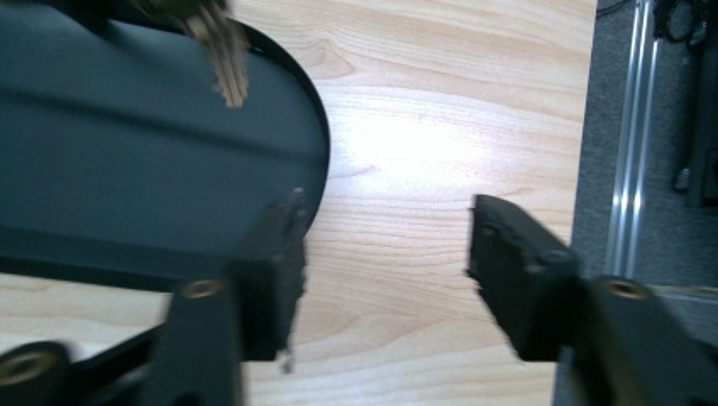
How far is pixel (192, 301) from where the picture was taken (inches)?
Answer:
2.5
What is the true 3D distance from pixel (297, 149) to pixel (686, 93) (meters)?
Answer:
1.220
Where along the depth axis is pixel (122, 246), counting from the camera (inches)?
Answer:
8.5
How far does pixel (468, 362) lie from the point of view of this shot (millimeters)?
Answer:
249
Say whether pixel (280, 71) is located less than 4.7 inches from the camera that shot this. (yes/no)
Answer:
No
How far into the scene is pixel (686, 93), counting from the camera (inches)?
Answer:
38.8
